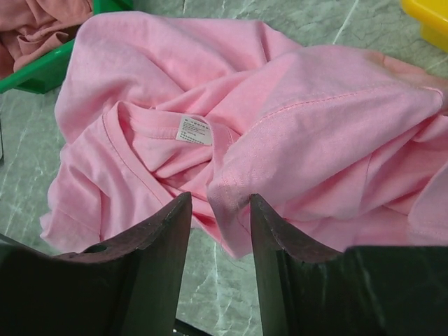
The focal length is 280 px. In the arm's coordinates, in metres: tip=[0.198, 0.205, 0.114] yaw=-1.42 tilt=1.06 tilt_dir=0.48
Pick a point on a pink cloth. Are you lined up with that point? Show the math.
Pink cloth: at (333, 131)
Going straight down, the gripper lands at: (223, 200)
Offset right in the image ≈ 0.055 m
Offset up in the image ≈ 0.038 m
Image right, in the arm's axes = (cos(yaw), sin(yaw)) = (cos(-1.42), sin(-1.42)) = (0.150, -0.989)
Image up, in the arm's axes = (-sin(yaw), cos(yaw)) = (0.989, 0.150)
Move = offset right * image right + offset up * image up = 0.055 * (0.150, -0.989) + 0.038 * (0.989, 0.150) = (0.046, -0.049) m
Target = tip + move = (0.198, 0.205) + (0.046, -0.049) = (0.244, 0.156) m
Length of the move = sqrt(0.046^2 + (-0.049)^2) = 0.067 m
Lined up (within 0.02 m)? 0.067 >= 0.02, so no
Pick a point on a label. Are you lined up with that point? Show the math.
Label: at (193, 131)
Going straight down, the gripper lands at: (223, 200)
Offset right in the image ≈ -0.058 m
Offset up in the image ≈ 0.054 m
Image right, in the arm's axes = (cos(yaw), sin(yaw)) = (cos(-1.42), sin(-1.42)) = (0.150, -0.989)
Image up, in the arm's axes = (-sin(yaw), cos(yaw)) = (0.989, 0.150)
Move = offset right * image right + offset up * image up = -0.058 * (0.150, -0.989) + 0.054 * (0.989, 0.150) = (0.045, 0.065) m
Target = tip + move = (0.198, 0.205) + (0.045, 0.065) = (0.243, 0.270) m
Length of the move = sqrt(0.045^2 + 0.065^2) = 0.079 m
Lined up (within 0.02 m)? 0.079 >= 0.02, so no
